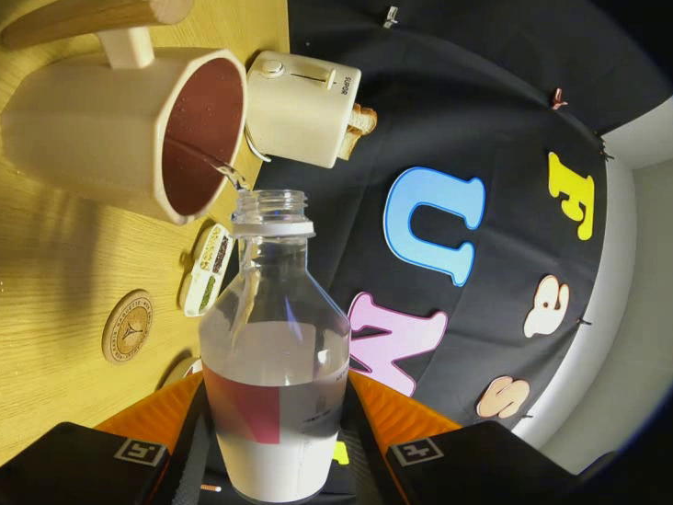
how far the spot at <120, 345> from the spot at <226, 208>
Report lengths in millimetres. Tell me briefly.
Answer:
The spot at <120, 345> and the spot at <226, 208> are 317 mm apart.
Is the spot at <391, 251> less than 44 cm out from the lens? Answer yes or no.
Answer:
No.
